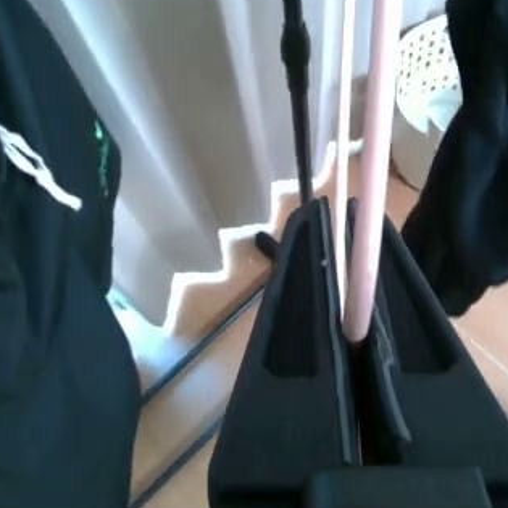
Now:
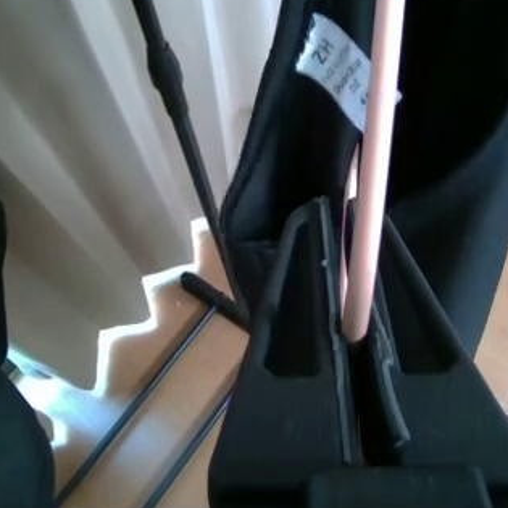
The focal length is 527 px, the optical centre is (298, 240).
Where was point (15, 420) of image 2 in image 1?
[115, 344]
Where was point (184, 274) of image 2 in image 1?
[259, 233]
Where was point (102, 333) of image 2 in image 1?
[176, 276]
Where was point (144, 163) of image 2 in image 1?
[245, 125]
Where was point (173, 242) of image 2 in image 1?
[254, 201]
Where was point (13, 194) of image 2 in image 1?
[129, 141]
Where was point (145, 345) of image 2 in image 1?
[215, 294]
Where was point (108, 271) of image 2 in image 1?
[194, 221]
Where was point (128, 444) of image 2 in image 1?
[186, 383]
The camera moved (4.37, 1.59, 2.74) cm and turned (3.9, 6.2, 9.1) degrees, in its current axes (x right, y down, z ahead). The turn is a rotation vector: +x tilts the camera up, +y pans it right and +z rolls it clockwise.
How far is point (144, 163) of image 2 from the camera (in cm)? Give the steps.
In image 1: (245, 125)
Lens distortion: small
Corrected for the turn = (245, 125) rotated by (-3.9, -6.2, -9.1) degrees = (173, 175)
Shift in x = 173 - 144 = 29 px
Pixels from centre = 173 - 298 = -125 px
Depth = (focal length * move right - pixels from centre * move ahead) / shift = (527 * 4.37 - (-125) * 2.74) / 29 = (2302.99 - (-342.5)) / 29 = 2645.49 / 29 = 91.2 cm
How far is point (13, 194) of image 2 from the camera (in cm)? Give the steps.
In image 1: (129, 141)
Lens distortion: small
Corrected for the turn = (129, 141) rotated by (-3.9, -6.2, -9.1) degrees = (54, 208)
Shift in x = 54 - 13 = 41 px
Pixels from centre = 54 - 298 = -244 px
Depth = (focal length * move right - pixels from centre * move ahead) / shift = (527 * 4.37 - (-244) * 2.74) / 41 = (2302.99 - (-668.56)) / 41 = 2971.55 / 41 = 72.5 cm
